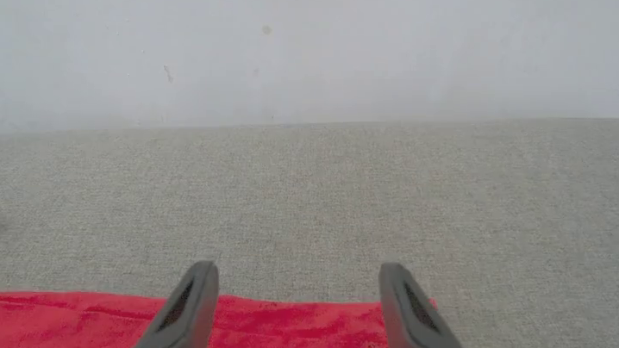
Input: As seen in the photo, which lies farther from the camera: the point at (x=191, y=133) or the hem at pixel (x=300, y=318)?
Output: Looks like the point at (x=191, y=133).
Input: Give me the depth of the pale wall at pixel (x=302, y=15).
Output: The pale wall at pixel (x=302, y=15) sits about 49.0 centimeters away.
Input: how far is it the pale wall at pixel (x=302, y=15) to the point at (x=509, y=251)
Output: That's roughly 34.0 centimeters.
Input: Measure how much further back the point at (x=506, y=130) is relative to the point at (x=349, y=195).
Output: Depth difference is 9.4 centimeters.
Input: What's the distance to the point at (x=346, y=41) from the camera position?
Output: I'd estimate 50.8 centimeters.
